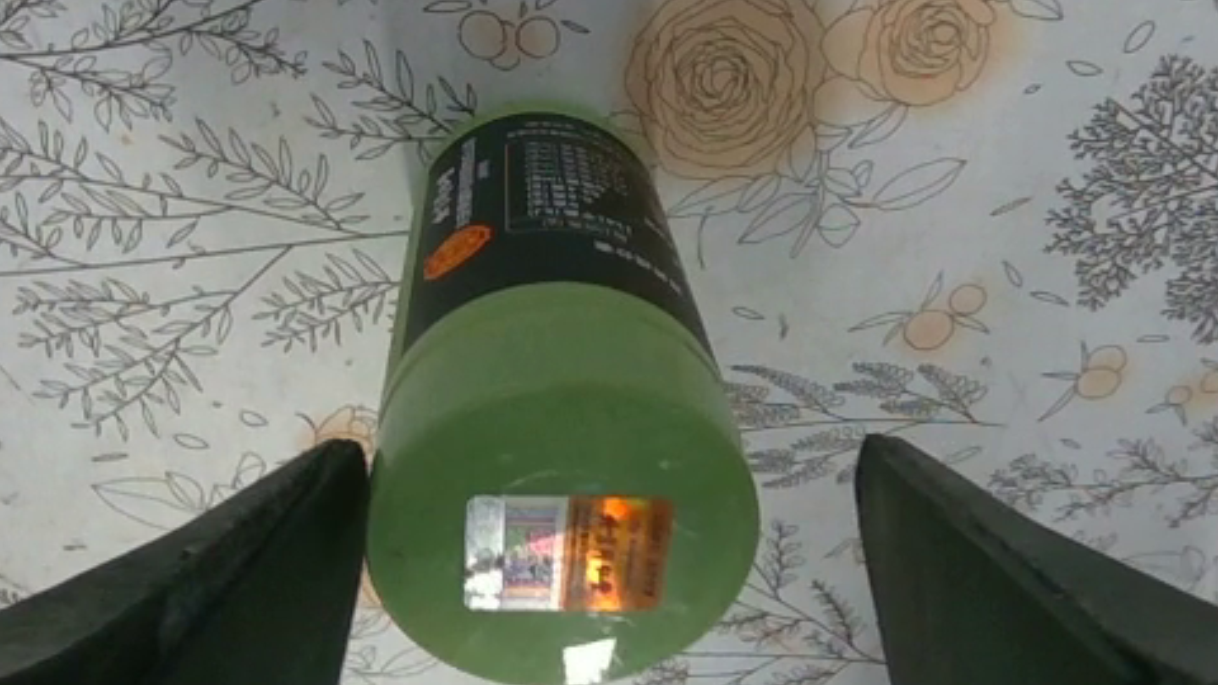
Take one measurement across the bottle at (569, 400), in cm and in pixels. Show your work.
Physical span ~ 4.3 cm
Edges: (384, 400), (726, 400)
Span in pixels = 726 - 384 = 342 px
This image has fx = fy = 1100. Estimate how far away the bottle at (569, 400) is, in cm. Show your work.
Distance from the camera = focal length * physical span / span in pixels = 1100 * 4.3 / 342 = 13.8 cm
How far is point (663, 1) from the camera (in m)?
0.211
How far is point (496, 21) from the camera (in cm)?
20.9
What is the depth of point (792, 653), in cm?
29.8
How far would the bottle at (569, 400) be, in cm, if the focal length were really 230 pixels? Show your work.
Distance from the camera = focal length * physical span / span in pixels = 230 * 4.3 / 342 = 2.9 cm
